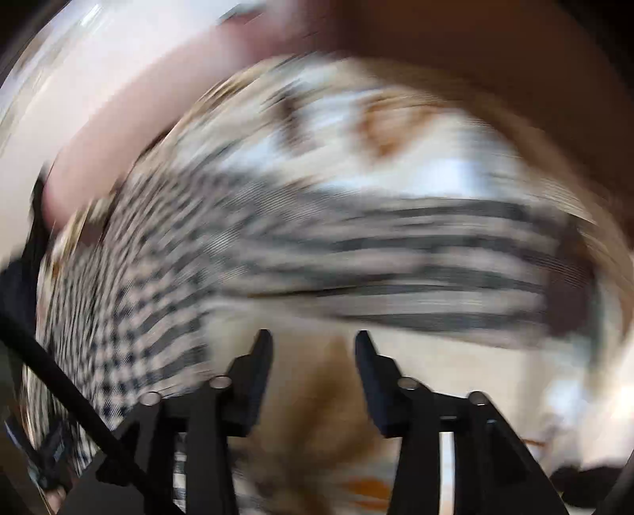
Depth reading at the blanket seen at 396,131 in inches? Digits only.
8.6

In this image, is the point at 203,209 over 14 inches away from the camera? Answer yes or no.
No.

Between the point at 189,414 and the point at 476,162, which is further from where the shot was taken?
point at 476,162

